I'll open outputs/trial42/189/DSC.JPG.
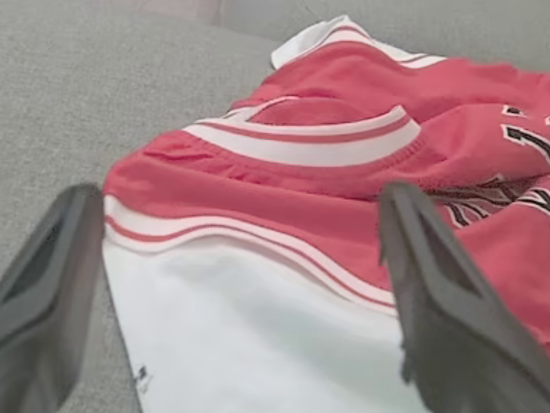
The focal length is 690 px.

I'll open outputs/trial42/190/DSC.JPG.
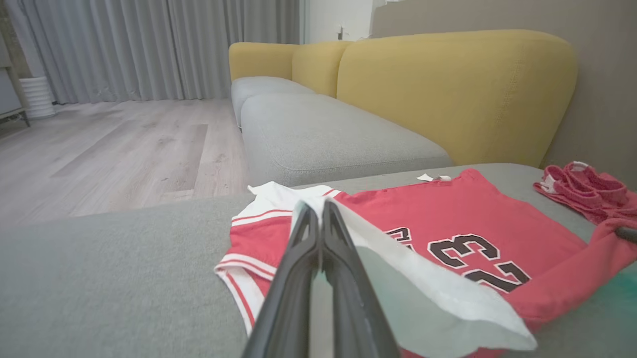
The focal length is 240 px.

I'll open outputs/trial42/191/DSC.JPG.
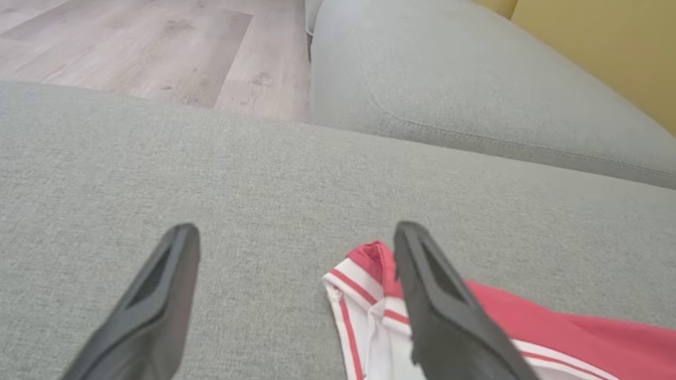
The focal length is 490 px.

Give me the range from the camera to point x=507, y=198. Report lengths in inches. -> About 16.4 inches.
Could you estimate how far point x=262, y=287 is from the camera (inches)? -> About 10.5 inches.
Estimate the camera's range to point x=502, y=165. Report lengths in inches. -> About 19.4 inches.
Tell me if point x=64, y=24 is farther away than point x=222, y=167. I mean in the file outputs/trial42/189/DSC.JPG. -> Yep.
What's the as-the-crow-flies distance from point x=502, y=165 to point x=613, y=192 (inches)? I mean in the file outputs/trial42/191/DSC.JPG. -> About 4.2 inches.
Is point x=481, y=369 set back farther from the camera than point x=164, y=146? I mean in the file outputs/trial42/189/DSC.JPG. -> Nope.
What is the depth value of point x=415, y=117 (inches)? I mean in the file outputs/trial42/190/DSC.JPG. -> About 36.2 inches.
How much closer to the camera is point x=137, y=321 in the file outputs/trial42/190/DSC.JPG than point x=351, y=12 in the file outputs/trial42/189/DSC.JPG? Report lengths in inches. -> 19.0 inches.
